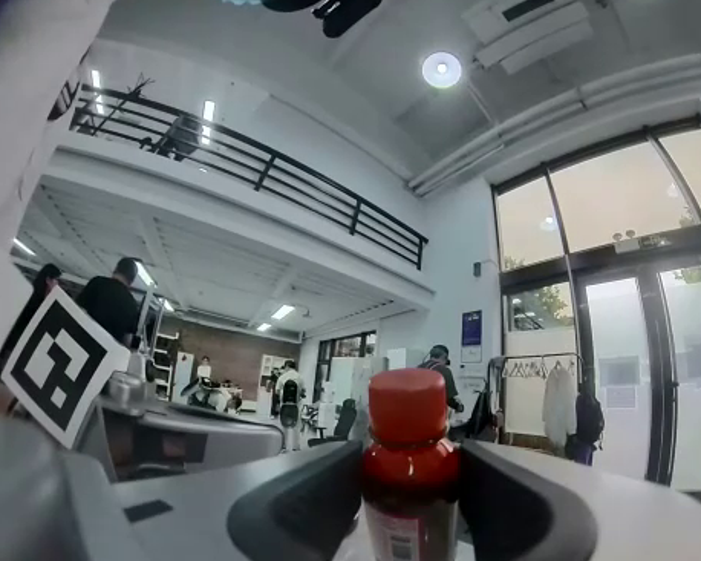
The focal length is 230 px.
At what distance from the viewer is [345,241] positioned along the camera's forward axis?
9.322 ft

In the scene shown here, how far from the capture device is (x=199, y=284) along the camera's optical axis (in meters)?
4.461

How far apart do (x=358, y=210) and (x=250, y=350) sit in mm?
5228

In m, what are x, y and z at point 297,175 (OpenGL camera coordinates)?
(-0.721, 1.380, -3.099)

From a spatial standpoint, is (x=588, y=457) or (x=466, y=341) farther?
(x=466, y=341)

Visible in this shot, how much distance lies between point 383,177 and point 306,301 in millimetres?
2719

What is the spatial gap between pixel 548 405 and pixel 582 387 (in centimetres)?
40.5

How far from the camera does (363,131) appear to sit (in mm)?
4051

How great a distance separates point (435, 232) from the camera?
391.7 centimetres

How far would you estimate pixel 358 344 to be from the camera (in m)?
5.127

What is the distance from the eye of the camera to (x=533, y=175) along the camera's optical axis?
9.340 feet

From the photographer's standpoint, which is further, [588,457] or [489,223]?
[489,223]

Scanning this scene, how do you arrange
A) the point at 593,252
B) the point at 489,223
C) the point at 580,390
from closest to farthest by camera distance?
the point at 580,390, the point at 593,252, the point at 489,223

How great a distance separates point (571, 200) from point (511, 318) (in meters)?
1.868

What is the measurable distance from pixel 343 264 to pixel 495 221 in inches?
94.26

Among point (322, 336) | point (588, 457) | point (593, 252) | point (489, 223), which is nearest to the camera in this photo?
point (588, 457)

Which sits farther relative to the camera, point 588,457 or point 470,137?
point 470,137

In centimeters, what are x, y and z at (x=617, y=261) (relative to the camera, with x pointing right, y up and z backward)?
(275.0, 38.4, -147.1)

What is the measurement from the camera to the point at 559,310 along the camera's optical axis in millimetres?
1945

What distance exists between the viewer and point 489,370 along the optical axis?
2140mm

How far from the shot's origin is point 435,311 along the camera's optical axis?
10.645ft

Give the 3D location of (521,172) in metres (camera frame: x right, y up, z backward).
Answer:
(2.617, 1.912, -3.046)

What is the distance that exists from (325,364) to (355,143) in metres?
5.112
